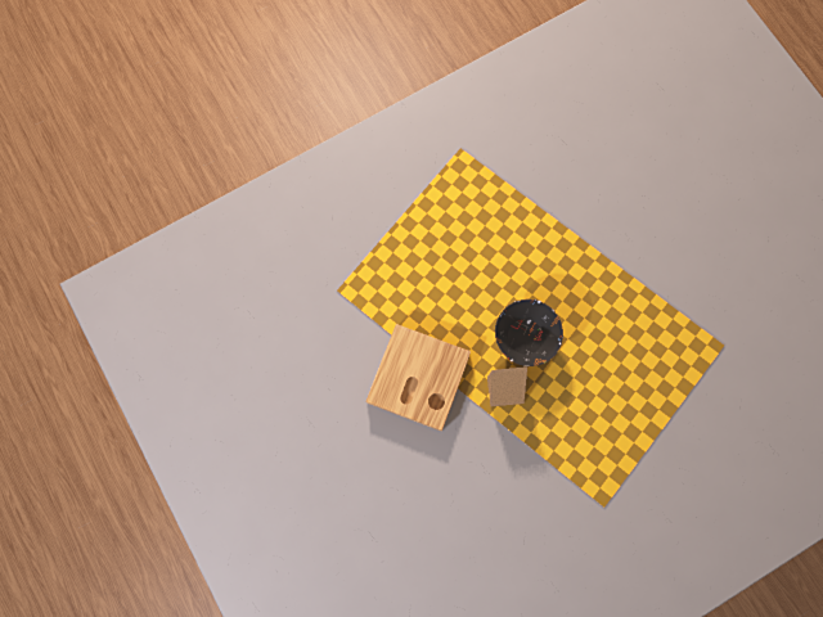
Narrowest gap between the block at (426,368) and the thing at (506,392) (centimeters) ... 3.5 cm
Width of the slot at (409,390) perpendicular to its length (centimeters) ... 1.7 cm
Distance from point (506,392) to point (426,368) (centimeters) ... 11.7 cm
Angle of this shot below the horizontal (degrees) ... 77 degrees
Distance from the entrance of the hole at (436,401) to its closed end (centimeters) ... 1.4 cm
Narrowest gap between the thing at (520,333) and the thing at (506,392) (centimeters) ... 0.6 cm
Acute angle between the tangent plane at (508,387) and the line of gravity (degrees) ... 31 degrees
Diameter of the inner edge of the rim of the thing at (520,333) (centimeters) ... 9.3 cm
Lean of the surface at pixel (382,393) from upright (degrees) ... 90 degrees
